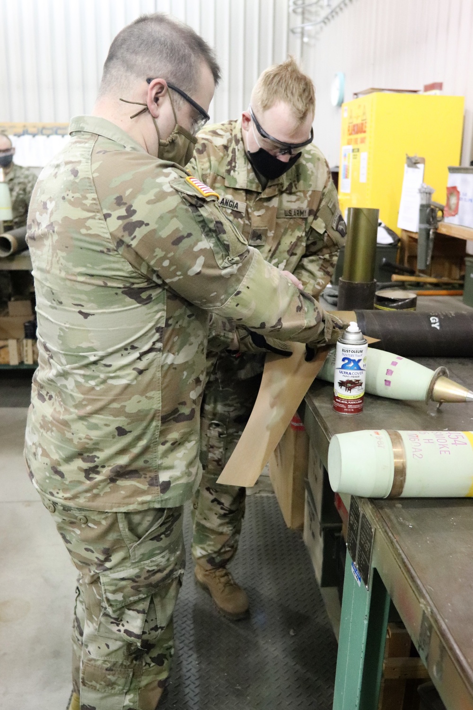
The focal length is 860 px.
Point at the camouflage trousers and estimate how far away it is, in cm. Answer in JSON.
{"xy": [215, 455], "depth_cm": 264.4}
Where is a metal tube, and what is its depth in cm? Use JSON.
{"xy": [360, 244], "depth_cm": 270.9}
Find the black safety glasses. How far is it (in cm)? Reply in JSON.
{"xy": [279, 143], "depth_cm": 231.8}
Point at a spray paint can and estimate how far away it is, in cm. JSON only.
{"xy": [349, 371], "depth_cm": 203.2}
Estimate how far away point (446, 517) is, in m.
1.734
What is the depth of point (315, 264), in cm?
262.7
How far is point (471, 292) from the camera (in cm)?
289.4
